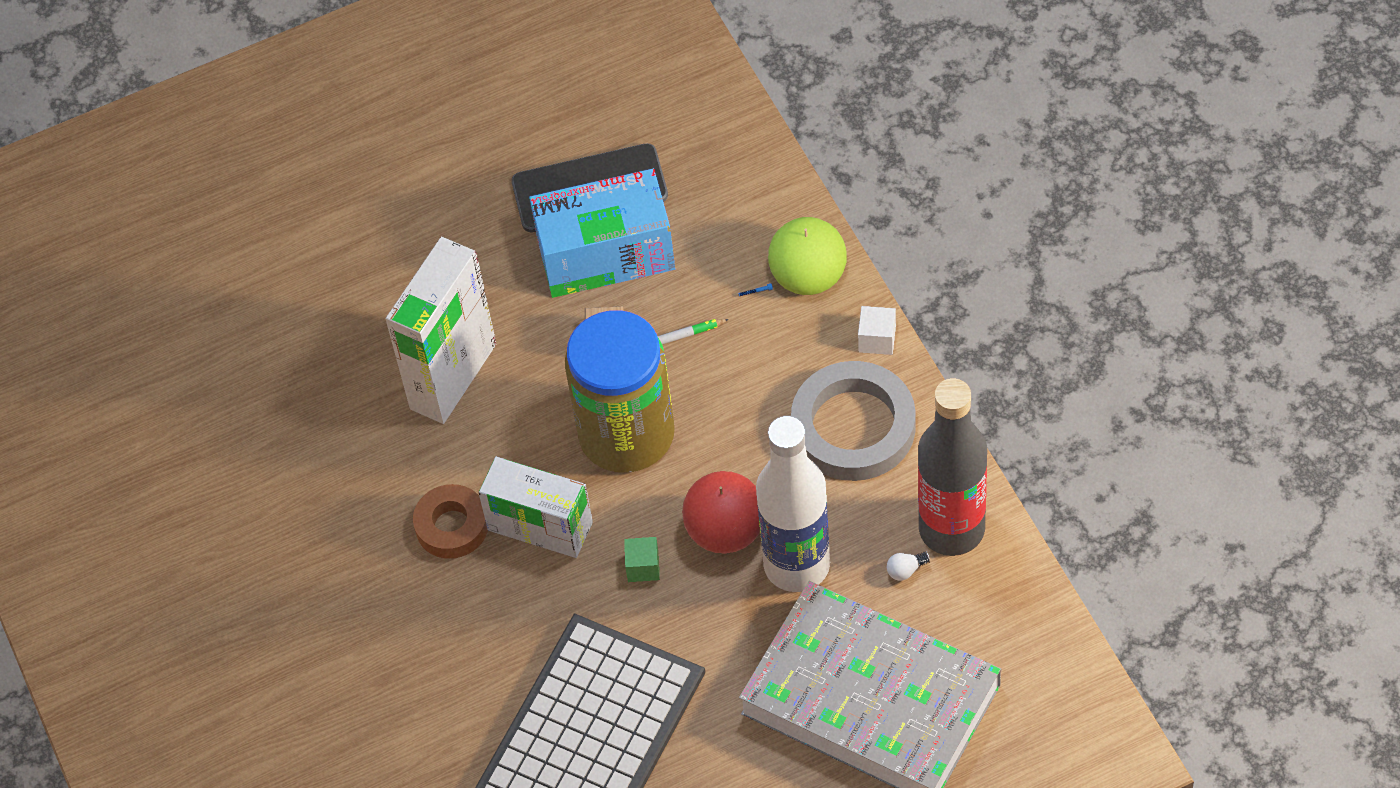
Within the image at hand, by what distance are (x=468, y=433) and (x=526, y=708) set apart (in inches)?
11.68

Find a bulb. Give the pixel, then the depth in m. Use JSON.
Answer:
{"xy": [905, 564], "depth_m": 2.868}

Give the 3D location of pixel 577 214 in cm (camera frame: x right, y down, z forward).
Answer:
(-11.4, -16.8, 302.2)

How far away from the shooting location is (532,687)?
2839 mm

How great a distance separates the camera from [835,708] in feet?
9.14

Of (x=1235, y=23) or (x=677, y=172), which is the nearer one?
(x=677, y=172)

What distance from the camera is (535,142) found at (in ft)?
10.37

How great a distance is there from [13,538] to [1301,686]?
4.922 feet

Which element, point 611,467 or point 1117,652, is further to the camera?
point 1117,652

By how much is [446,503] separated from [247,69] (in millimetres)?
559

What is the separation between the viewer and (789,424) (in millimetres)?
2708

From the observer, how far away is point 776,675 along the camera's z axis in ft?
9.21

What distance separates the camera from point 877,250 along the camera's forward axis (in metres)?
4.01

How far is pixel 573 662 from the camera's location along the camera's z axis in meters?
2.85

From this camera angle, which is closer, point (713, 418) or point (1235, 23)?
point (713, 418)

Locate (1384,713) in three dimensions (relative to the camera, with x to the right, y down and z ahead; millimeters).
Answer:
(771, 360, 3643)

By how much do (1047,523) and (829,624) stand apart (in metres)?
1.01

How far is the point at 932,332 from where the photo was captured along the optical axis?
3942 mm
